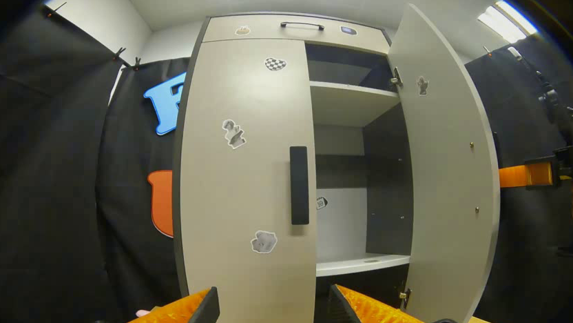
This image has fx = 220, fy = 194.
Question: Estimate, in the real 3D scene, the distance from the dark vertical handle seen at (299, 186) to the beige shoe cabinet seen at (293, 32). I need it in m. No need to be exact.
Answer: Measured in 3D, the distance from the dark vertical handle seen at (299, 186) to the beige shoe cabinet seen at (293, 32) is 0.43 metres.

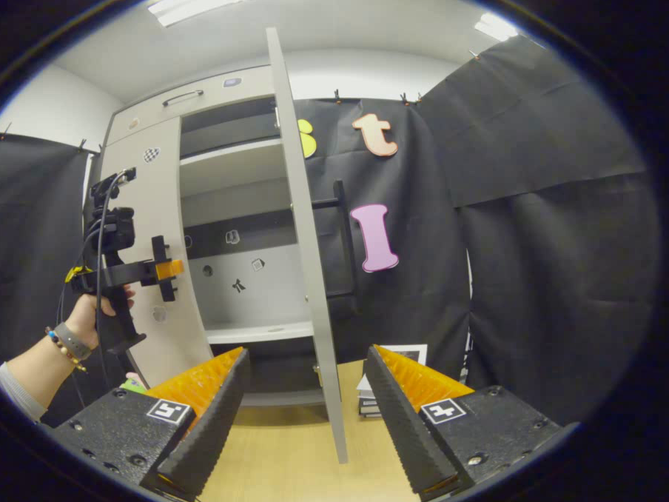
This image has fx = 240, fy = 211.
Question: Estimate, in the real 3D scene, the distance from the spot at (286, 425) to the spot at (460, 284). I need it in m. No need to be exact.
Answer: Measured in 3D, the distance from the spot at (286, 425) to the spot at (460, 284) is 0.98 metres.

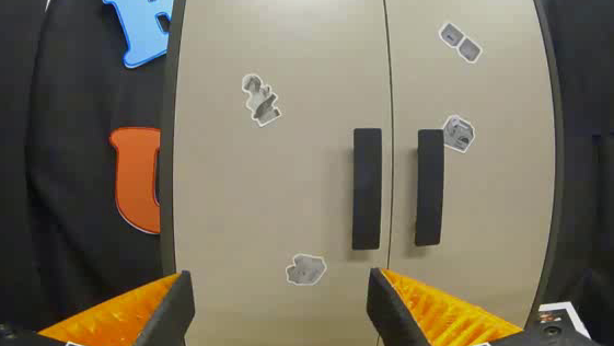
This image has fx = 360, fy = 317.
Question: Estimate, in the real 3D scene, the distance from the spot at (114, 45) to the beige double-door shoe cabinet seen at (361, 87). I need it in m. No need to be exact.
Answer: Measured in 3D, the distance from the spot at (114, 45) to the beige double-door shoe cabinet seen at (361, 87) is 0.73 metres.

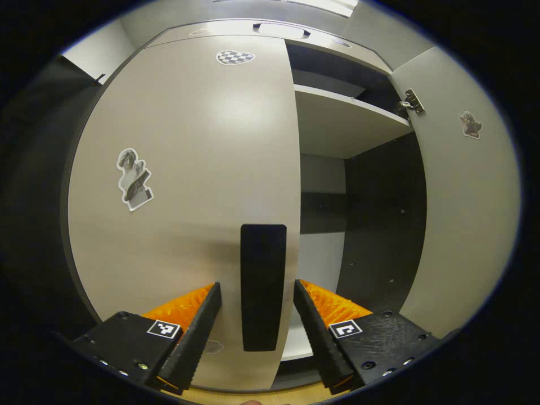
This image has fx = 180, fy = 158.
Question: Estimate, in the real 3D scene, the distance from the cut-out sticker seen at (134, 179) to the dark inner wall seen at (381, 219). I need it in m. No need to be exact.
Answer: Measured in 3D, the distance from the cut-out sticker seen at (134, 179) to the dark inner wall seen at (381, 219) is 0.42 metres.

